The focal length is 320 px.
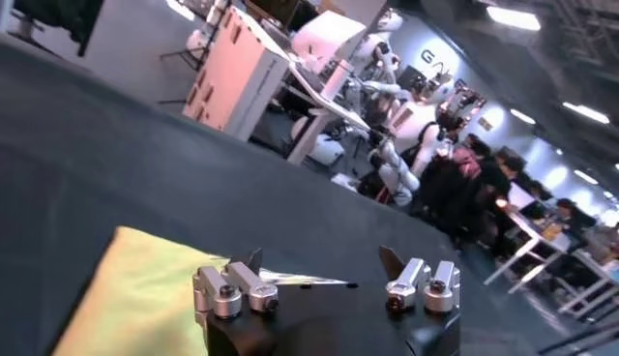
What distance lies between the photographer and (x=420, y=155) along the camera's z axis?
205.8 centimetres

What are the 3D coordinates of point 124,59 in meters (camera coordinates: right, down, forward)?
(-1.441, -0.927, 2.444)

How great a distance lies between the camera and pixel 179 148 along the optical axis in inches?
18.30

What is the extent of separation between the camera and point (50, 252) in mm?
248

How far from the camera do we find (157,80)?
2.511 metres

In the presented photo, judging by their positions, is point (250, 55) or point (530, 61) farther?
point (530, 61)

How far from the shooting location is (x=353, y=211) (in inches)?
26.14

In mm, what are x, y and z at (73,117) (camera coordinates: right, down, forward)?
(-286, -75, 382)

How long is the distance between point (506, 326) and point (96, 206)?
774 millimetres

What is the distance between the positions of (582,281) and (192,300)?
530.4 cm

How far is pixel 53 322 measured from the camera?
214mm

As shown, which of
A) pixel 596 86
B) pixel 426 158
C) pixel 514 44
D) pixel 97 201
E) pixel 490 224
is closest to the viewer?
pixel 97 201

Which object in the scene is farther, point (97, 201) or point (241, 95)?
point (241, 95)

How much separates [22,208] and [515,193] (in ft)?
12.434

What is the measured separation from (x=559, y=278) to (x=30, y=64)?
5.446 meters

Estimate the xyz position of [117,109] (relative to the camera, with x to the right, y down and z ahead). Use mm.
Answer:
(-273, -98, 447)

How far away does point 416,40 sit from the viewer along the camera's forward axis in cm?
704.5

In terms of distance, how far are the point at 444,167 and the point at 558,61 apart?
4493mm

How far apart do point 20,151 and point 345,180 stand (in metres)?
2.194

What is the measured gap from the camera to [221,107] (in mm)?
1306

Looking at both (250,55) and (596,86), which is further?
(596,86)

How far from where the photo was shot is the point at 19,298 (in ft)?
0.703

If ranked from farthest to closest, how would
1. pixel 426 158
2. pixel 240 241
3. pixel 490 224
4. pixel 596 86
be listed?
1. pixel 596 86
2. pixel 490 224
3. pixel 426 158
4. pixel 240 241
